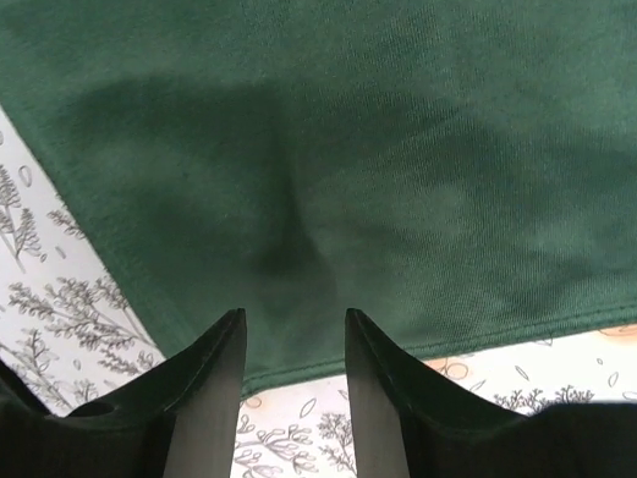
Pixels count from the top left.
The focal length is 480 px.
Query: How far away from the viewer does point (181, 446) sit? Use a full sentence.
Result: In this image, the depth of point (181, 446) is roughly 6.8 centimeters.
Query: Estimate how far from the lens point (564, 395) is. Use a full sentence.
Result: In this image, the depth of point (564, 395) is roughly 18.1 centimeters.
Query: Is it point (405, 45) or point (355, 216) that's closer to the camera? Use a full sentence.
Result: In the comparison between point (405, 45) and point (355, 216), the closer to the camera is point (405, 45).
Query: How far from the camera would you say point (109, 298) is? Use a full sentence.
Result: In camera coordinates, point (109, 298) has a depth of 17.4 centimeters.
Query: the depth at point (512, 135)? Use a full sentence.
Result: Point (512, 135) is at a depth of 13.1 centimeters.
